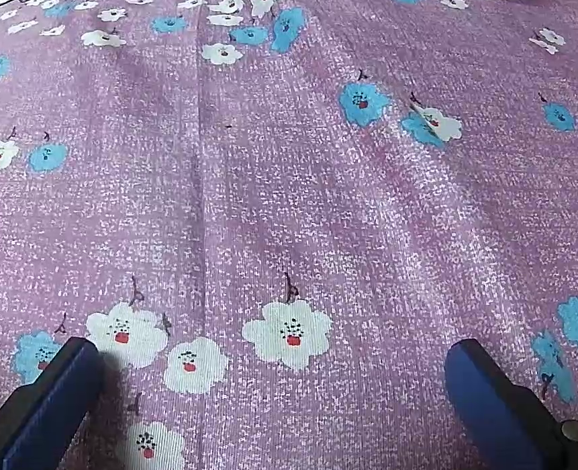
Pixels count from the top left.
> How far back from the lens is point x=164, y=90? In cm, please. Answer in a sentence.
I'd estimate 17.7 cm.
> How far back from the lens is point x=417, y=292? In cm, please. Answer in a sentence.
I'd estimate 12.5 cm.
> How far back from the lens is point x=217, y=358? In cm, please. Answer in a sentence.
I'd estimate 11.2 cm.
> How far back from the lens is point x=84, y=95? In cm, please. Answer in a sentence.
I'd estimate 17.5 cm.
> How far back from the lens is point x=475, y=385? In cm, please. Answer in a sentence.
I'd estimate 9.0 cm.
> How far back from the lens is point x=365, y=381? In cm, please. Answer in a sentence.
I'd estimate 10.9 cm.
